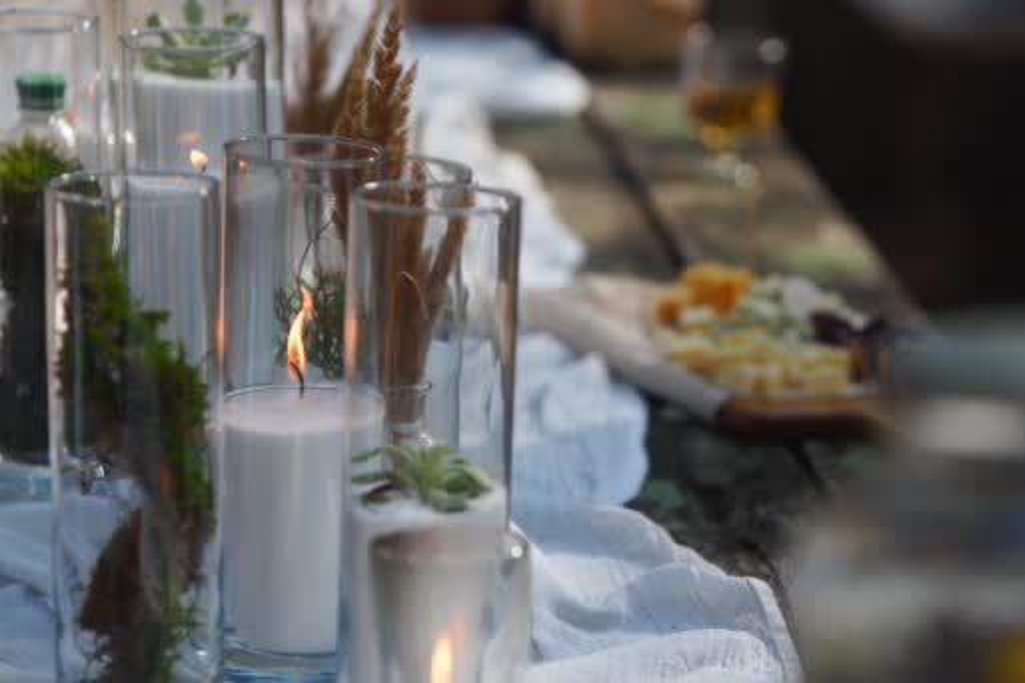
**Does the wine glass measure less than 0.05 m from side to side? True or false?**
False

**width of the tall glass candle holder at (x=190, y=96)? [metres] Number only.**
0.08

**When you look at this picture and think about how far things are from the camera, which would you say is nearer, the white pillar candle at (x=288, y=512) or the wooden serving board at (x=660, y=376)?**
white pillar candle

